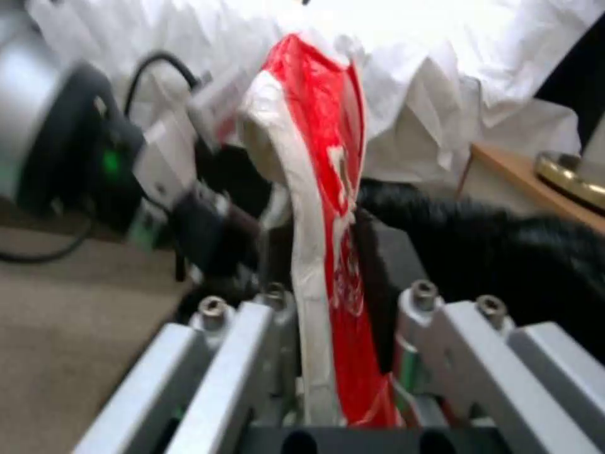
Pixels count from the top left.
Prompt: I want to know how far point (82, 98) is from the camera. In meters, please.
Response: Roughly 0.152 meters from the viewpoint.

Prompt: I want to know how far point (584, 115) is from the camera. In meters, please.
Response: Roughly 0.784 meters from the viewpoint.

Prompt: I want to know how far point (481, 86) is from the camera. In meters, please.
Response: Roughly 0.705 meters from the viewpoint.

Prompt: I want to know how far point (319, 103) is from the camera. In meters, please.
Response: Roughly 0.119 meters from the viewpoint.

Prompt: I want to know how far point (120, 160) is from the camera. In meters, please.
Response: Roughly 0.162 meters from the viewpoint.

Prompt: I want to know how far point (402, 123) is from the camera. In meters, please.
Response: Roughly 0.563 meters from the viewpoint.

